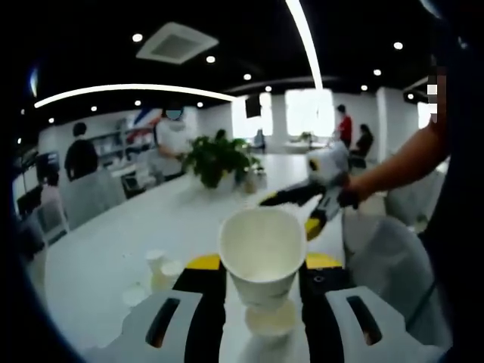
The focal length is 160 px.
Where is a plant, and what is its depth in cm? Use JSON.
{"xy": [215, 156], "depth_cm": 69.7}
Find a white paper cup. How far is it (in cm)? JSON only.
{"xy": [262, 238], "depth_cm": 11.0}
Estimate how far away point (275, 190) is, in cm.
82.7
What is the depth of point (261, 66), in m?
3.36
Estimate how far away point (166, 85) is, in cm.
290.1
